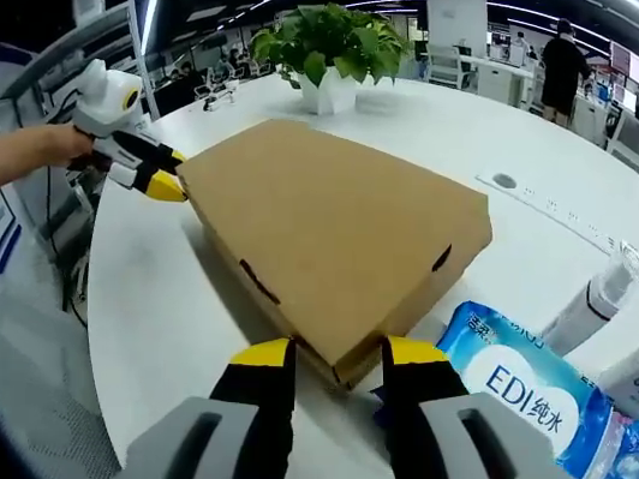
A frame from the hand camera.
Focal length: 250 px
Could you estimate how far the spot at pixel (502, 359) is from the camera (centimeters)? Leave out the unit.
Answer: 12
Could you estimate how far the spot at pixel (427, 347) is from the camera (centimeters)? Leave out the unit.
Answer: 9
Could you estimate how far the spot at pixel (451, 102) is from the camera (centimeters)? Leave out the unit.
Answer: 60
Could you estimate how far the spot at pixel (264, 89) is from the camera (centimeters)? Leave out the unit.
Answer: 103
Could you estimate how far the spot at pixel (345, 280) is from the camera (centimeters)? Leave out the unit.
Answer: 12
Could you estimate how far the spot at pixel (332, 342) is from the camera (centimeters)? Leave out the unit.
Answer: 10
